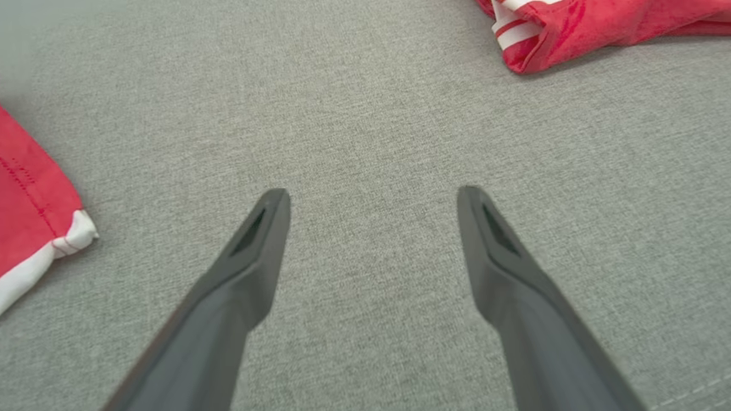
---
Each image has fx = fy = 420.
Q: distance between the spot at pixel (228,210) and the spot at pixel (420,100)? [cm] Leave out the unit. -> 11.3
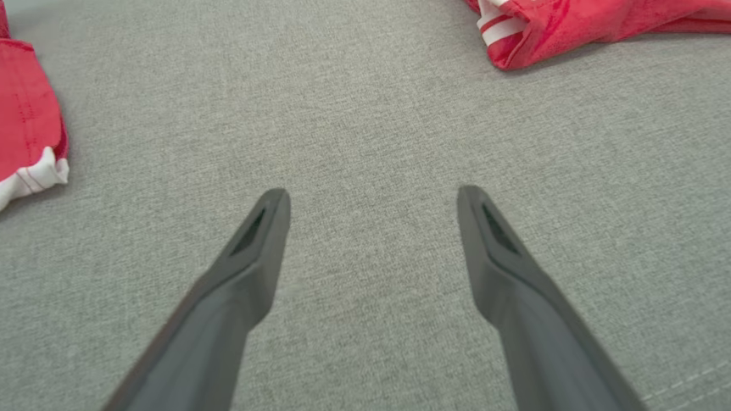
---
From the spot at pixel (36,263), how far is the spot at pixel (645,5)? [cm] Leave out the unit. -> 33.0
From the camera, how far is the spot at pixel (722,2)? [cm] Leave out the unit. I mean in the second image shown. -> 22.9
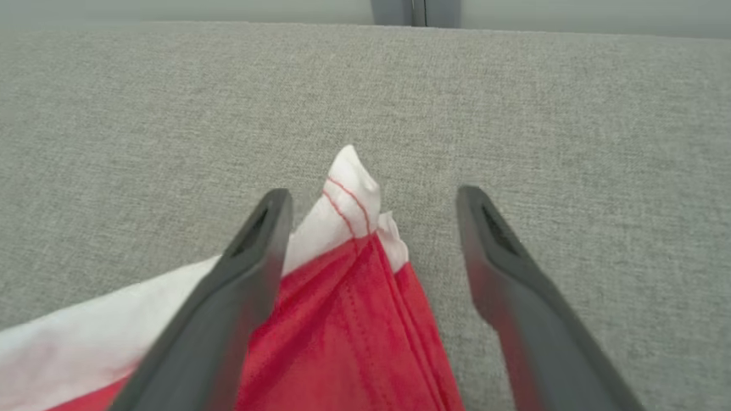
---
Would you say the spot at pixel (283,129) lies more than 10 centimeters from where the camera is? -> Yes
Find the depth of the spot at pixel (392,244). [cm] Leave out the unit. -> 14.4
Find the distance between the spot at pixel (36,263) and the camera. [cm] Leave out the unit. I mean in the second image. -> 17.4
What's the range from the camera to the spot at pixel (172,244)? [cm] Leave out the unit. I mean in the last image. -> 16.3
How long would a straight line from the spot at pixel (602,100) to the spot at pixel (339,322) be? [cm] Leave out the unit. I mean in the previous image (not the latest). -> 17.1
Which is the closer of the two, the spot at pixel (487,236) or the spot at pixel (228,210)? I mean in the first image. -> spot at pixel (487,236)
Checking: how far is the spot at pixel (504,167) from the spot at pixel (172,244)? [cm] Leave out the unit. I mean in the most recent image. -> 13.1
